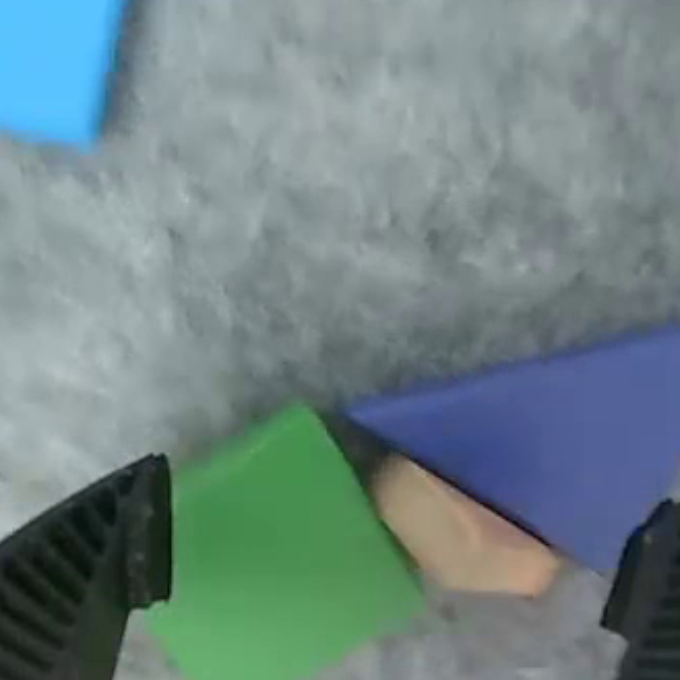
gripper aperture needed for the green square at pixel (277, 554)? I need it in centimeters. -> 3.6
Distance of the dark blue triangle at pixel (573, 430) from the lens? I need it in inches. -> 5.4
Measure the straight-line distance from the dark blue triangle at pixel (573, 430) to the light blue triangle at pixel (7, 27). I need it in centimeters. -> 9.7
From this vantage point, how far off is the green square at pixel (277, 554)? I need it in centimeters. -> 13.3
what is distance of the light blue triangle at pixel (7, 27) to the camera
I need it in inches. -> 4.7
